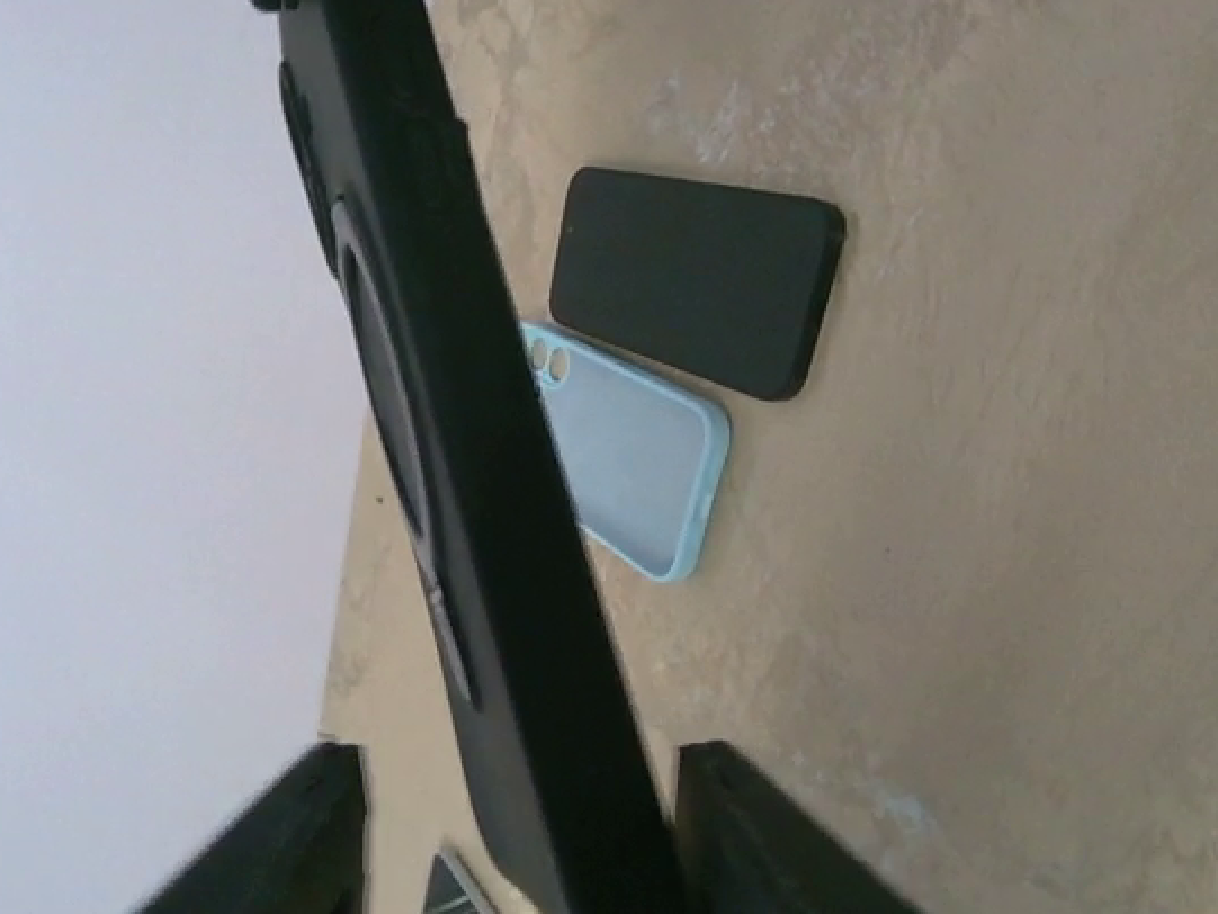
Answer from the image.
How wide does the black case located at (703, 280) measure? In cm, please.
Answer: 7.0 cm wide.
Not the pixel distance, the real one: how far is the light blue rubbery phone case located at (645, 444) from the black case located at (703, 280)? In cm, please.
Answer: It's about 7.3 cm.
